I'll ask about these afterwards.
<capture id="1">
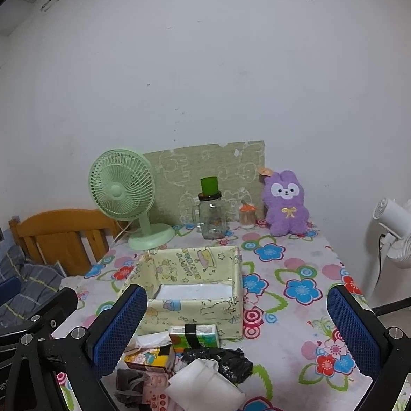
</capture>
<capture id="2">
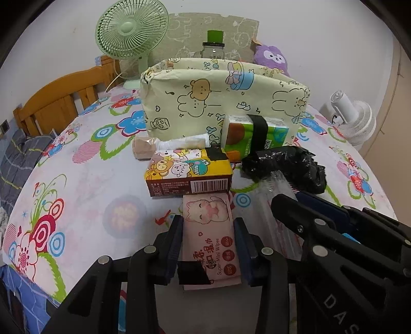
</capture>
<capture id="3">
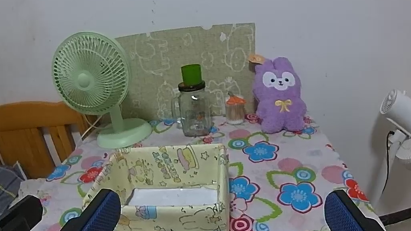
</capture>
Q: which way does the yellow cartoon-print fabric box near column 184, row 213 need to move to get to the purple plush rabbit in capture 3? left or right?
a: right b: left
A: a: right
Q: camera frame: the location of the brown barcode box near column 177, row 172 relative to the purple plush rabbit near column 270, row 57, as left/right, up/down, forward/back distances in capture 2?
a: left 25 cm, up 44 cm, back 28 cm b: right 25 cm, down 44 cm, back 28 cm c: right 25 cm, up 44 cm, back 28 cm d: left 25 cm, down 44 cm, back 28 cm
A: d: left 25 cm, down 44 cm, back 28 cm
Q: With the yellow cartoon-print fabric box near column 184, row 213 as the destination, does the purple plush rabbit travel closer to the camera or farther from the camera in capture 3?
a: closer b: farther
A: a: closer
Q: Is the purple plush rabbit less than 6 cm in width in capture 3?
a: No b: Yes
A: a: No
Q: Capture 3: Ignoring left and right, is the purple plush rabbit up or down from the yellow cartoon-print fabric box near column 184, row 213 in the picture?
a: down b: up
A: b: up
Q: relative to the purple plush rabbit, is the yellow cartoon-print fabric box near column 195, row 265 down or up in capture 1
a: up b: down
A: b: down
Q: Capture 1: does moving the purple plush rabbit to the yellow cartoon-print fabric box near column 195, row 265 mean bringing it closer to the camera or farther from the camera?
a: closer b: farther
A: a: closer
